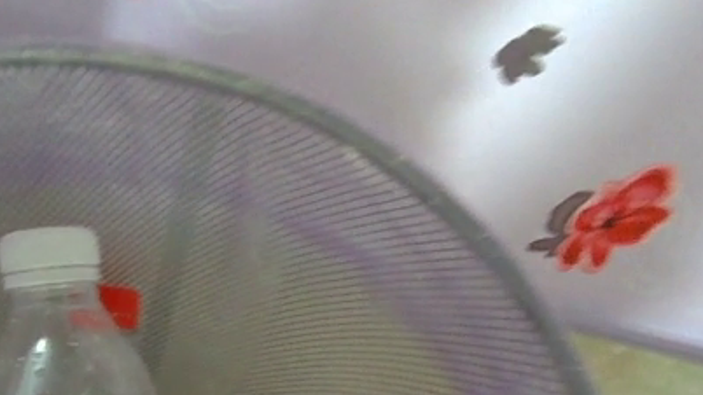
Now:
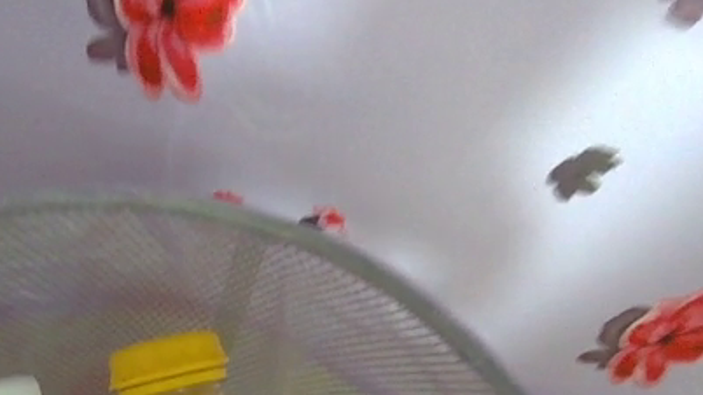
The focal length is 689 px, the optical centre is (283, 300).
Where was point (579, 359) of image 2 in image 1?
[529, 247]
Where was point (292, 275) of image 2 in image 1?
[252, 132]
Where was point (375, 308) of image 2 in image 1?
[334, 159]
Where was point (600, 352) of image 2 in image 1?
[549, 239]
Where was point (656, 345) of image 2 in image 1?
[600, 229]
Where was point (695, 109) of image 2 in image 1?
out of view
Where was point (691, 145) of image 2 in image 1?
[631, 20]
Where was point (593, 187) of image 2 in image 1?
[538, 69]
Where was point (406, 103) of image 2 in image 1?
out of view
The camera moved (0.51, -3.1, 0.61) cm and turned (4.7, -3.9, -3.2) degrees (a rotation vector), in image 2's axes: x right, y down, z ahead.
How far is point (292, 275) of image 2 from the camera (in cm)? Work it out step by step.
Same point in image 1: (252, 132)
Lens distortion: small
With the camera's turn undone = (252, 132) rotated by (-4.7, 3.9, 3.2) degrees = (307, 191)
Parallax in y = 191 - 275 = -84 px
Pixels from centre = 191 - 300 = -109 px
Depth = (focal length × move down - pixels from centre × move ahead) / parallax = (689 × (-3.1) - (-109) × 0.61) / (-84) = (-2135.9 - (-66.49)) / (-84) = -2069.41 / (-84) = 24.6 cm
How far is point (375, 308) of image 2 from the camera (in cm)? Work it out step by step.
Same point in image 1: (334, 159)
Lens distortion: small
With the camera's turn undone = (334, 159) rotated by (-4.7, 3.9, 3.2) degrees = (387, 221)
Parallax in y = 221 - 308 = -87 px
Pixels from centre = 221 - 300 = -79 px
Depth = (focal length × move down - pixels from centre × move ahead) / parallax = (689 × (-3.1) - (-79) × 0.61) / (-87) = (-2135.9 - (-48.19)) / (-87) = -2087.71 / (-87) = 24.0 cm
